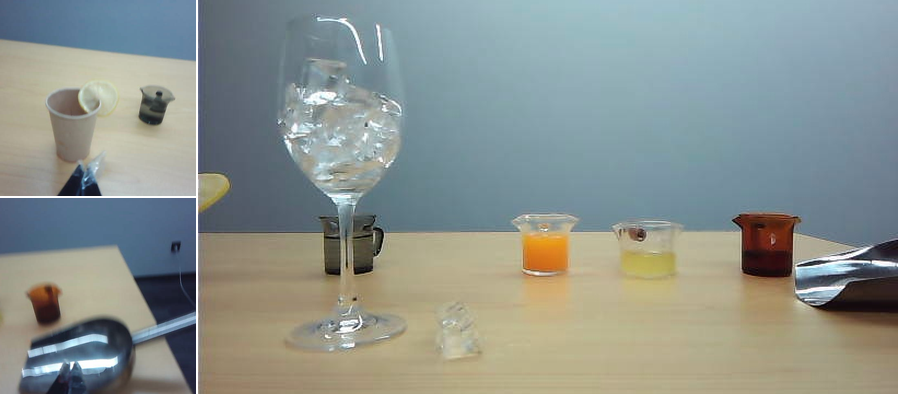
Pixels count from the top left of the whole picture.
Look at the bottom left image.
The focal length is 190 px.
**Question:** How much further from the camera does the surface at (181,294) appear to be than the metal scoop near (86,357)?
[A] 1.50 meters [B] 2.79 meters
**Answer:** [A]

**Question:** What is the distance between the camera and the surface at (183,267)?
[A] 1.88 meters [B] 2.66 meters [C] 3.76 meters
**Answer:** [A]

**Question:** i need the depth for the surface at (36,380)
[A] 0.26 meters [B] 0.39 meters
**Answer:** [A]

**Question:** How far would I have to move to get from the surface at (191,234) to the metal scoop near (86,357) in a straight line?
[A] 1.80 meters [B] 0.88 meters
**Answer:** [A]

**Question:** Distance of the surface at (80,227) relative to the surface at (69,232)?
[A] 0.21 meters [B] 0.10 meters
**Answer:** [B]

